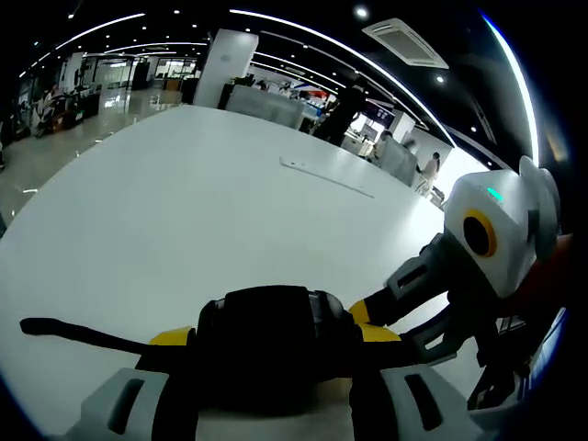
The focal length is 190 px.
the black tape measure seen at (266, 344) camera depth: 0.06 m
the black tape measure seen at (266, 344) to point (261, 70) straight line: 6.71 m
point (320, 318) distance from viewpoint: 0.08 m
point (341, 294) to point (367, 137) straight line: 4.23 m
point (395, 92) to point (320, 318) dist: 6.39 m
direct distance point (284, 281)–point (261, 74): 6.58 m
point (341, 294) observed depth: 0.20 m
